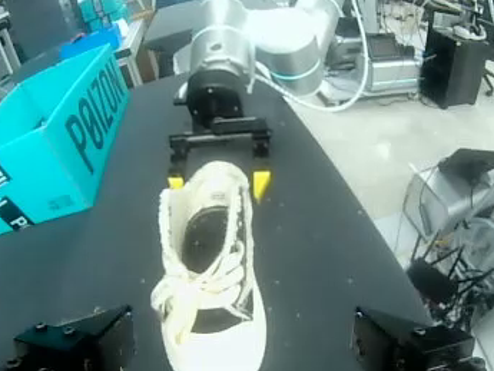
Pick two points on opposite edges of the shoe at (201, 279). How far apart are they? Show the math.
Real size ≈ 8.3 cm
Edges: (157, 285), (254, 273)
Size in the image = sqrt((254 - 157)^2 + (285 - 273)^2) = 98 px
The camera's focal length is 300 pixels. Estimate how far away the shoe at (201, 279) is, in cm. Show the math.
Distance = focal length * real size / size in the image = 300 * 8.3 / 98 = 25.4 cm
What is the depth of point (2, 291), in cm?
33.7
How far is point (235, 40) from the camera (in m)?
0.407
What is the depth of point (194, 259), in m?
0.266
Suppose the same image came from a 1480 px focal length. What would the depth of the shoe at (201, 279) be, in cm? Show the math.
Distance = focal length * real size / size in the image = 1480 * 8.3 / 98 = 125.3 cm
